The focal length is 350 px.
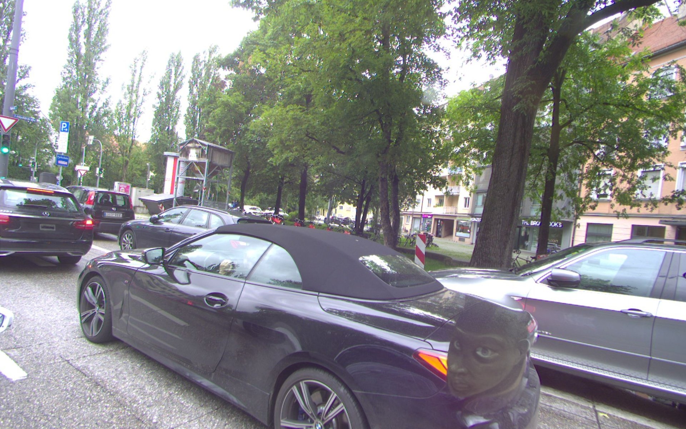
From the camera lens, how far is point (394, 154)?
12228 millimetres

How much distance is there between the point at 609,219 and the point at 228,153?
28698 mm

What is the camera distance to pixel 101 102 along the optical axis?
2048 inches

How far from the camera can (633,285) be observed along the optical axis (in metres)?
4.72

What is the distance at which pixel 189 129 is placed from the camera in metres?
65.6

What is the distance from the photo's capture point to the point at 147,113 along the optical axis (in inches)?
2293

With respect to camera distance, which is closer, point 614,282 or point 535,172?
point 614,282

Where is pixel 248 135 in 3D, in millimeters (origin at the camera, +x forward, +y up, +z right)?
(17782, 4299, -4823)

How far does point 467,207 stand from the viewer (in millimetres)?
45453

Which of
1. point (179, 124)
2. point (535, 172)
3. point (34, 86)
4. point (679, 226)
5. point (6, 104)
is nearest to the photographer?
point (535, 172)

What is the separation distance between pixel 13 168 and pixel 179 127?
23.9 m

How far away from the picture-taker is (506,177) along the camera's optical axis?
9.59 metres

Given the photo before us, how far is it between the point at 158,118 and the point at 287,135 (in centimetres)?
6040

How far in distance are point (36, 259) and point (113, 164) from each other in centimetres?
6398

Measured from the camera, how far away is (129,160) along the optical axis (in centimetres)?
6149

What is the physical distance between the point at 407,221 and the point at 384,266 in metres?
58.9

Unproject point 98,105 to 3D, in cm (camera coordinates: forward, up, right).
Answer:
(5180, 1681, -3622)

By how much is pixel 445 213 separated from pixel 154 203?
38644 millimetres

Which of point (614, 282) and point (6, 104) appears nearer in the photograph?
point (614, 282)

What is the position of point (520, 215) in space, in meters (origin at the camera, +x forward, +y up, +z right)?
(9.68, 0.23, 4.84)

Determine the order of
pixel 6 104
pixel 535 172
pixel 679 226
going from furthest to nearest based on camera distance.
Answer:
pixel 6 104
pixel 679 226
pixel 535 172

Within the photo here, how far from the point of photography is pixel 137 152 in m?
63.0
